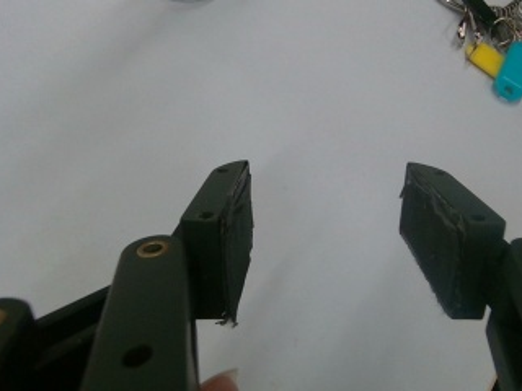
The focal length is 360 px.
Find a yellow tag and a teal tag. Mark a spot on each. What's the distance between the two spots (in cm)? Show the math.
Yellow tag: at (483, 54), depth ~ 23.7 cm
Teal tag: at (517, 70), depth ~ 23.0 cm
Offset across the image ~ 2.3 cm
Depth offset = 23.7 - 23.0 = 0.7 cm
Straight-line distance = sqrt(offset across the image**2 + depth offset**2) = sqrt(2.3**2 + 0.7**2) = 2.4 cm
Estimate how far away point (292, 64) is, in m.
0.22
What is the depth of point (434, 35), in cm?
24.4
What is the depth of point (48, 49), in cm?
19.5
